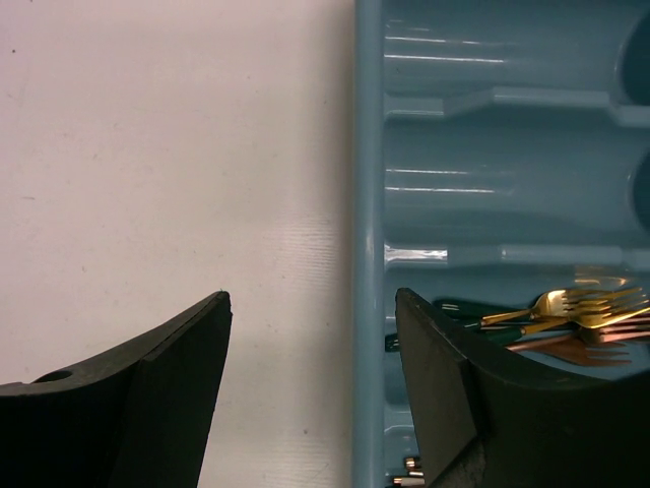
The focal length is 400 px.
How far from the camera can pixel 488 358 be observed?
82 millimetres

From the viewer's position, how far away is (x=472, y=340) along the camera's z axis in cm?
9.3

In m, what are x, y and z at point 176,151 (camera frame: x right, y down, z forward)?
(-0.136, -0.085, 0.360)

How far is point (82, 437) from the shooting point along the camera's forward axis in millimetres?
61

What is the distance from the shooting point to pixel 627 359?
1.110ft

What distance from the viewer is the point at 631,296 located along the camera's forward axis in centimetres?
33.5

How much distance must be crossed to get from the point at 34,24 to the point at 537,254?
0.482 m

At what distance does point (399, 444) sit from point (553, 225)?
0.232m

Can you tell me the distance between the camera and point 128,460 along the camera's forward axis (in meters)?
0.076

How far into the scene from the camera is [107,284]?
34.3 centimetres

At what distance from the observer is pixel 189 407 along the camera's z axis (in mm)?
105

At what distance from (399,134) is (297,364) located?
0.691 ft

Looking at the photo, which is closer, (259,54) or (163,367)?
(163,367)

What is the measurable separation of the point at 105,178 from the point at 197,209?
0.088m

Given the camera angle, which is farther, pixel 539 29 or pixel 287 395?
pixel 539 29

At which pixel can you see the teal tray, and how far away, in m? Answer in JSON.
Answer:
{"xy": [368, 153], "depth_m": 0.273}

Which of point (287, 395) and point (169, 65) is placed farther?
point (169, 65)

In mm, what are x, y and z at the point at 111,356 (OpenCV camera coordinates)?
(-48, 24, 88)
